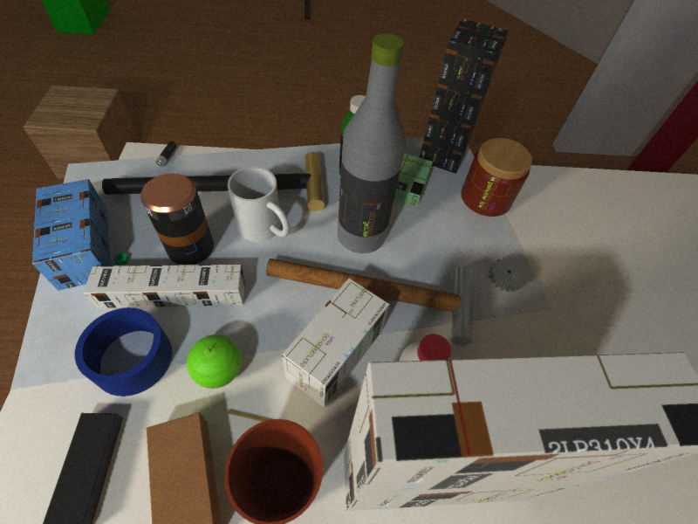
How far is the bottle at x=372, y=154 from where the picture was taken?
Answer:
The depth is 48.6 cm.
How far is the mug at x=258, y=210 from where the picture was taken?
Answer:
The depth is 58.7 cm.
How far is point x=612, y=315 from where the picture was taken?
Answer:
The depth is 60.8 cm.
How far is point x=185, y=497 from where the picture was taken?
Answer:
The depth is 41.1 cm.
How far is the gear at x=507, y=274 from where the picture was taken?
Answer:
The depth is 61.7 cm.
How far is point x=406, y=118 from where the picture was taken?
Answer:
The depth is 230.7 cm.
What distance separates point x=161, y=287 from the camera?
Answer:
About 54.2 cm from the camera.
